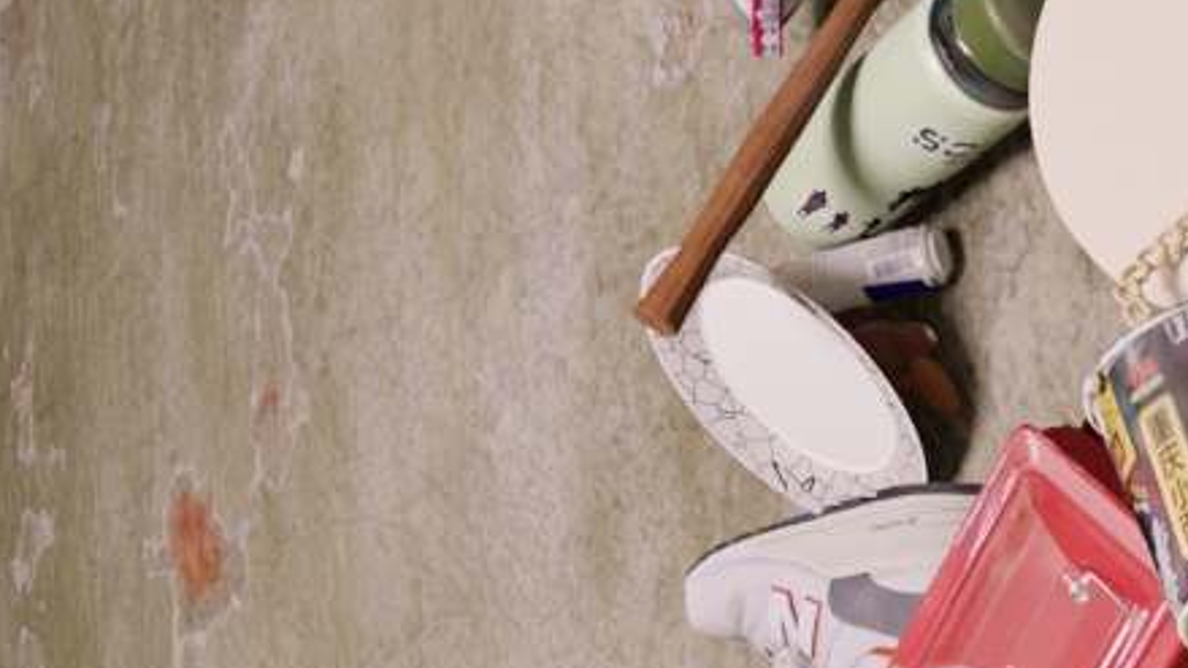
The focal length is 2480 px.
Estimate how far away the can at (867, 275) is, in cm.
128.5
